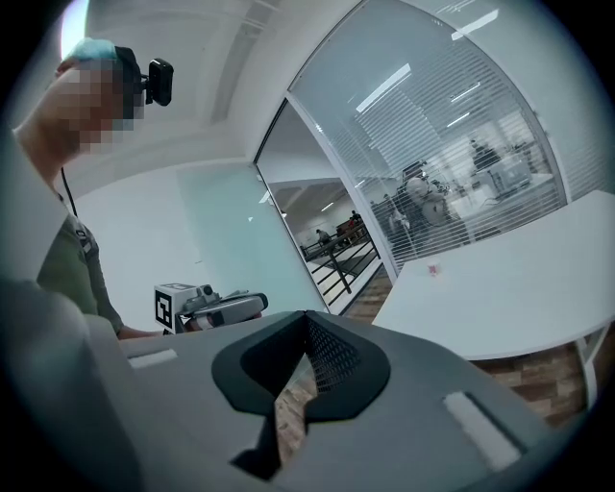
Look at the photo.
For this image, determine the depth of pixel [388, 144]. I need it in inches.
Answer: I'd say 25.7 in.
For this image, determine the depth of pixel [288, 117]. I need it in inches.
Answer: I'd say 45.7 in.
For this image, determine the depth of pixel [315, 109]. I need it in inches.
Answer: I'd say 32.8 in.
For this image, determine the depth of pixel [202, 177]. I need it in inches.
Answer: I'd say 47.8 in.
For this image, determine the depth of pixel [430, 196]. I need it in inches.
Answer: I'd say 23.8 in.
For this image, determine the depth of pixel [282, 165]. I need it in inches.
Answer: I'd say 79.1 in.
